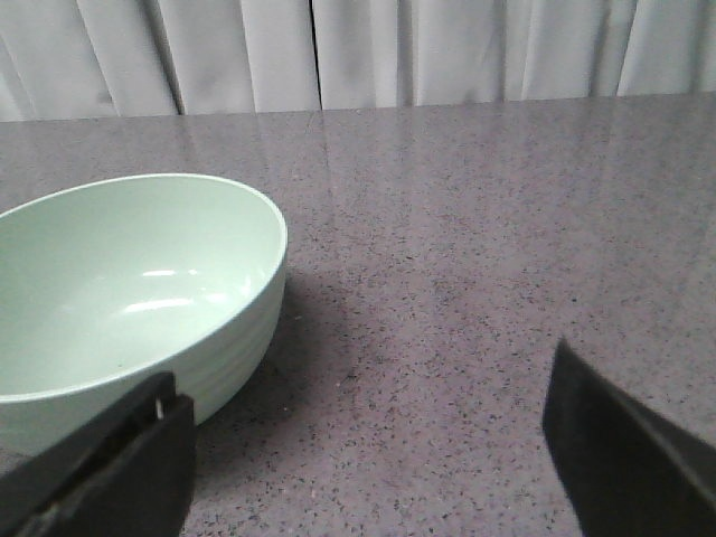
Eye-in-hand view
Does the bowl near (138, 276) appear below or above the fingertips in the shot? In the shot, the bowl near (138, 276) is above the fingertips.
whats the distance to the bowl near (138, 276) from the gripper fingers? I estimate 0.311 m.
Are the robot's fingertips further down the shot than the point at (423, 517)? No.
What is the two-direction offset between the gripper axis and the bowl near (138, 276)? Move 0.156 m left and 0.079 m down.
